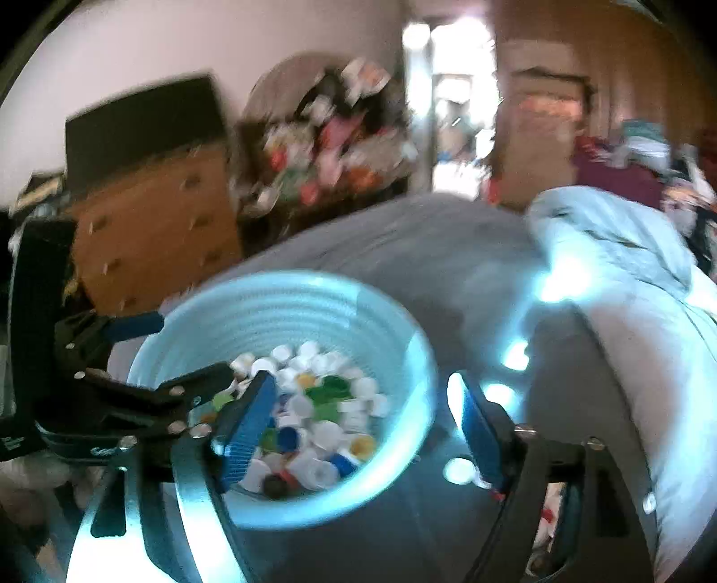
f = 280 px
**Question:** Estimate, in the real 3D scene, the distance from the spot at pixel column 219, row 114 to the spot at pixel column 161, row 154. Give it in mm. Leave out the unit.
**Answer:** 380

**Question:** the spot at pixel column 219, row 114 further from lens than the spot at pixel column 496, row 197
**Answer:** nope

**Question:** Tell me the distance from the camera to the spot at pixel column 522, row 163. Give it in mm. Leave out the unit.
**Answer:** 1184

**Question:** More than 370 mm between the camera and the spot at pixel column 161, row 154?
**Answer:** yep

**Question:** I need to know which is nearer the camera, the spot at pixel column 591, row 253 or the spot at pixel column 420, row 91.
**Answer:** spot at pixel column 591, row 253

**Question:** Let me know the depth of the spot at pixel column 452, row 498. Give it in mm. Leave out the unit.
**Answer:** 240

